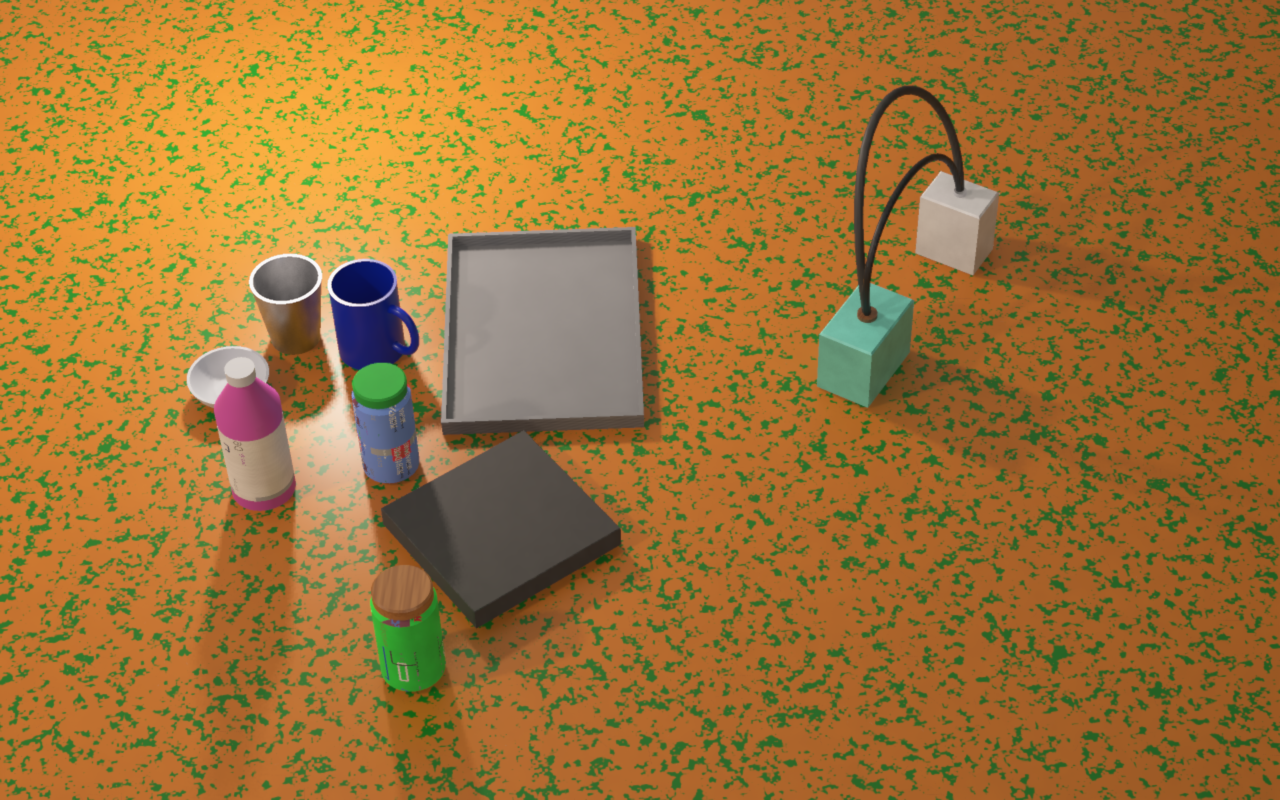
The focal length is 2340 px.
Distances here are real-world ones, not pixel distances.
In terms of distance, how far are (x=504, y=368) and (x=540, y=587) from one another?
1.047 feet

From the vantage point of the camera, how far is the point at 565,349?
260.5cm

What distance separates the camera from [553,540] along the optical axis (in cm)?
238.1

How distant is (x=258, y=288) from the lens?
2585mm

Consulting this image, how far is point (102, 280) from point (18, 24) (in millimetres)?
525

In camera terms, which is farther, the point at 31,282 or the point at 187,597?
the point at 31,282

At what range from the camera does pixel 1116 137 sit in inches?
111.89

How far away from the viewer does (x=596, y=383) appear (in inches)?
101.08

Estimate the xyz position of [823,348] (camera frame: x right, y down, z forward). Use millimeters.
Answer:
(197, -55, 2512)

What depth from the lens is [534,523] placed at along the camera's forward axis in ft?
7.87

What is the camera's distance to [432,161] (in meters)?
2.84

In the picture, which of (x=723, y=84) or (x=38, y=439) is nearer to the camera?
(x=38, y=439)

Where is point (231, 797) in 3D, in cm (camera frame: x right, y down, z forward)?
(-38.5, 37.5, 220.5)

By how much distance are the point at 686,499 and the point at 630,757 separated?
1.086ft

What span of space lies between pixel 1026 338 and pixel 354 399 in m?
0.75

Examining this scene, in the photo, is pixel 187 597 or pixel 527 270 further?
pixel 527 270

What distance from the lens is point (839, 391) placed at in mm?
2543
